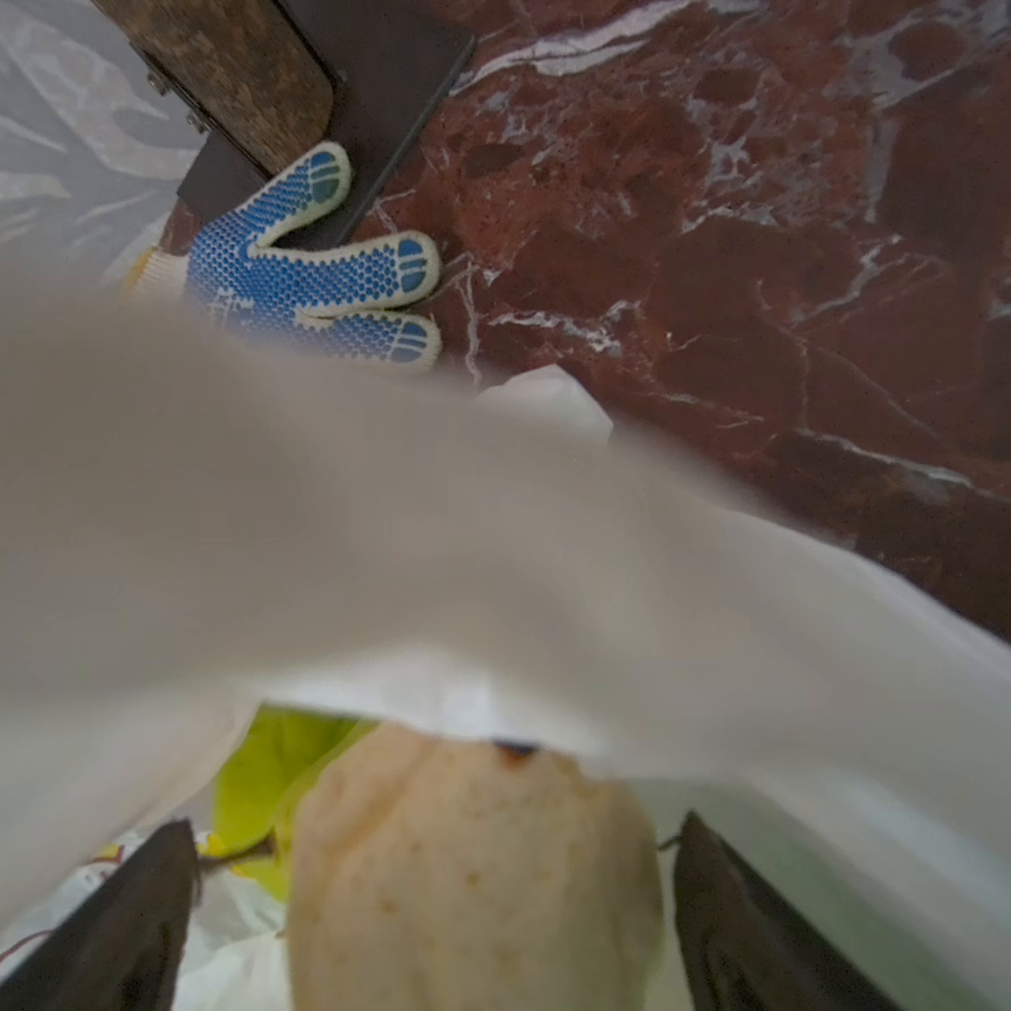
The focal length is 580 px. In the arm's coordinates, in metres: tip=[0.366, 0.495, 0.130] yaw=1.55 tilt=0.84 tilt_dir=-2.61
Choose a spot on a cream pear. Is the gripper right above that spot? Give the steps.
Cream pear: at (471, 892)
Where the gripper would land: (432, 848)
Gap right in the picture ≈ 0.007 m
Gap up in the picture ≈ -0.004 m
Picture right, in the arm's axes = (cos(yaw), sin(yaw)) = (cos(1.55), sin(1.55)) = (0.021, 1.000)
Picture up, in the arm's axes = (-sin(yaw), cos(yaw)) = (-1.000, 0.021)
Move = gap right × picture right + gap up × picture up = 0.007 × (0.021, 1.000) + (-0.004) × (-1.000, 0.021) = (0.004, 0.007) m
Target = tip + move = (0.366, 0.495) + (0.004, 0.007) = (0.370, 0.502) m
Distance to move = √(0.004² + 0.007²) = 0.008 m
Lined up (within 0.02 m)? 0.008 < 0.02, so yes
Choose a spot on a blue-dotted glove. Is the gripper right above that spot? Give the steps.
Blue-dotted glove: at (301, 267)
Where the gripper would land: (432, 848)
Gap right in the picture ≈ -0.129 m
Gap up in the picture ≈ 0.201 m
Picture right, in the arm's axes = (cos(yaw), sin(yaw)) = (cos(1.55), sin(1.55)) = (0.021, 1.000)
Picture up, in the arm's axes = (-sin(yaw), cos(yaw)) = (-1.000, 0.021)
Move = gap right × picture right + gap up × picture up = -0.129 × (0.021, 1.000) + 0.201 × (-1.000, 0.021) = (-0.204, -0.125) m
Target = tip + move = (0.366, 0.495) + (-0.204, -0.125) = (0.162, 0.370) m
Distance to move = √((-0.204)² + (-0.125)²) = 0.239 m
Lined up (within 0.02 m)? 0.239 ≥ 0.02, so no
